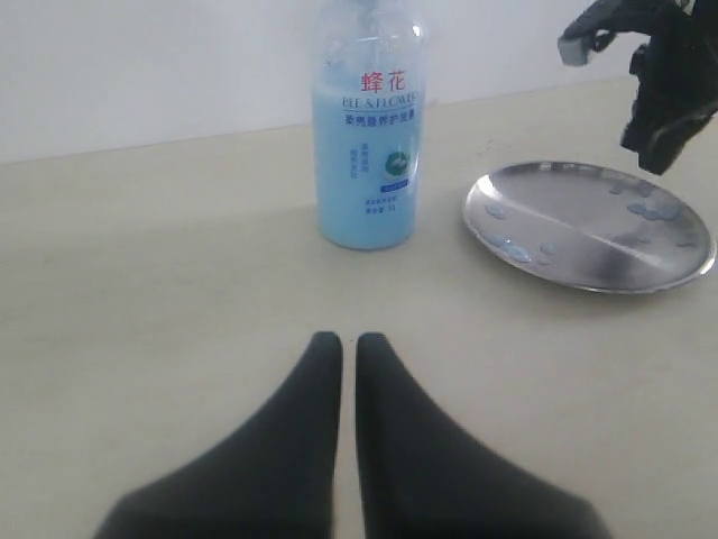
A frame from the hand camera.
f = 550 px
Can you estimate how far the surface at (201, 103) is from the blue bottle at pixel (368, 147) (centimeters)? Just about 29.8cm.
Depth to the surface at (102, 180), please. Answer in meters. It's roughly 0.566m from the lens.
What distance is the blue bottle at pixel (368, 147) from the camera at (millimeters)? Depth: 403mm.
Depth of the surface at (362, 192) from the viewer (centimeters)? Its depth is about 42.6cm.
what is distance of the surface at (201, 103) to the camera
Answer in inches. The camera is 24.5in from the surface at (201, 103).
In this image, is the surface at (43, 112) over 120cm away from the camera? no
